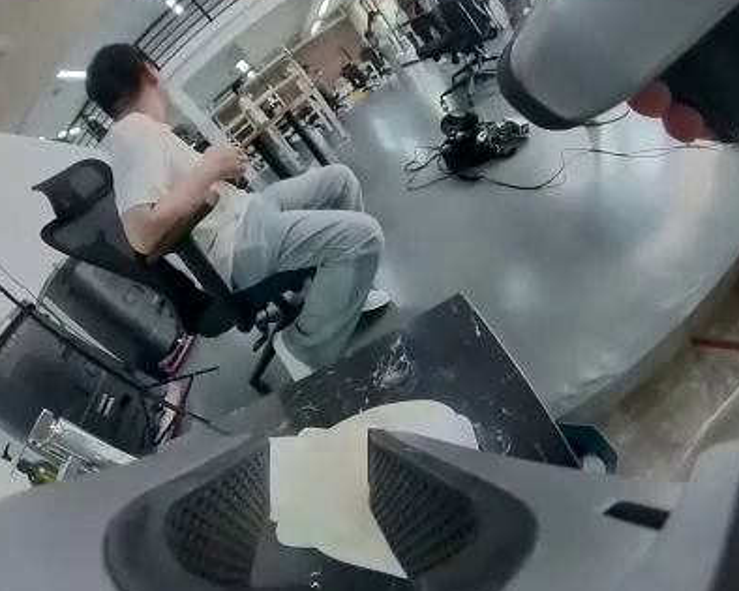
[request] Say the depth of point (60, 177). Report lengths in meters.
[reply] 0.576 m, roughly.
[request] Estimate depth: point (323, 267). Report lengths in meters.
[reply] Estimated at 0.742 m.
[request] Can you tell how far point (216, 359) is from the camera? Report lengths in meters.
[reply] 1.464 m or so.
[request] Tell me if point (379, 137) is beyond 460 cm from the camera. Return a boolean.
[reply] False
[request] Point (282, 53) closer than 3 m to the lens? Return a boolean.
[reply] False
